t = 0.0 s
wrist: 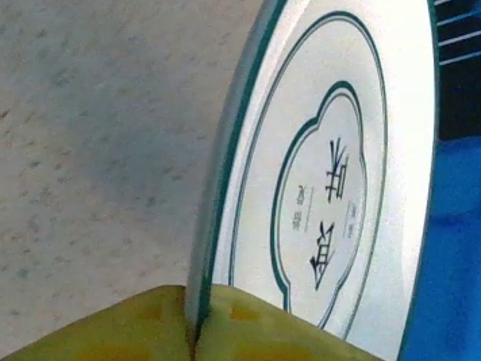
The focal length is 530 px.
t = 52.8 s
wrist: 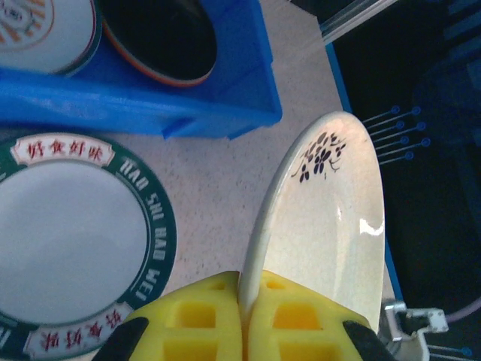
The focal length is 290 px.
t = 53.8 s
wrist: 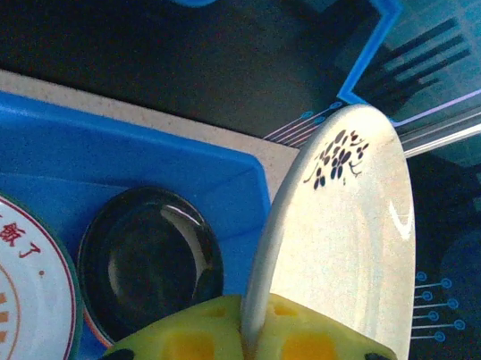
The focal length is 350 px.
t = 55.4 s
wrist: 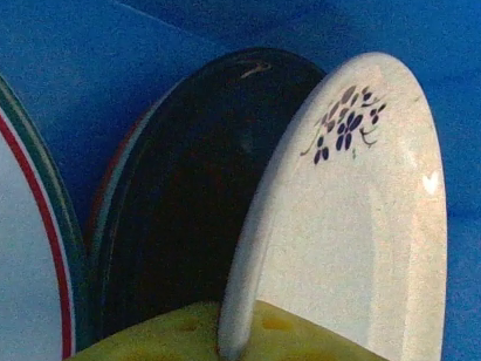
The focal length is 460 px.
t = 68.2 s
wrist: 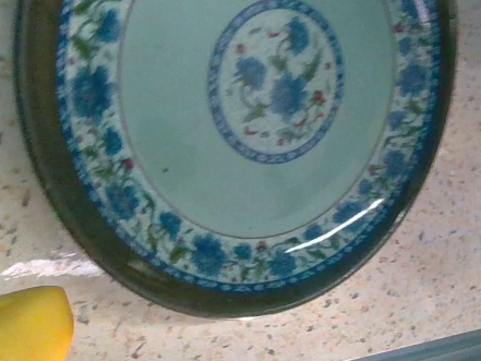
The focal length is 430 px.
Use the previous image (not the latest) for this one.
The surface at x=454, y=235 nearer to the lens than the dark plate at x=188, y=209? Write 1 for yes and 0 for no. 0
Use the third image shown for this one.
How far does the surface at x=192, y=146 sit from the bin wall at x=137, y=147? 1.9 inches.
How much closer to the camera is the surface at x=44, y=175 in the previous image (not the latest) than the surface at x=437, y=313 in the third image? 21.2 inches.
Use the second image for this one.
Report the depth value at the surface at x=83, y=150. 10.2 inches.
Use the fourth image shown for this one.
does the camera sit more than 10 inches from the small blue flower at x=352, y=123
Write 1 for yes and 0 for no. 0
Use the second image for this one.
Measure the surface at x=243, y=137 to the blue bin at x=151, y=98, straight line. 8.7 inches.
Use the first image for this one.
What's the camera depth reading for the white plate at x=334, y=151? 6.2 inches.
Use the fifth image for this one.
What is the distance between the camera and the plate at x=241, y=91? 5.3 inches.
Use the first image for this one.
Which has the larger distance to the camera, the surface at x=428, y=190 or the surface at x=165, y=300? The surface at x=428, y=190.
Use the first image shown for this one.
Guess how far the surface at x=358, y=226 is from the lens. 7.5 inches.
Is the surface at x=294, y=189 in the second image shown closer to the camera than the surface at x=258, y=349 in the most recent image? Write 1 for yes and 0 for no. 1
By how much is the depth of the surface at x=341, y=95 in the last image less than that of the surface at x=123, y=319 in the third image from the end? 4.7 inches.
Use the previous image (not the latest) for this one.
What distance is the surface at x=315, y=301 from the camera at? 5.4 inches.
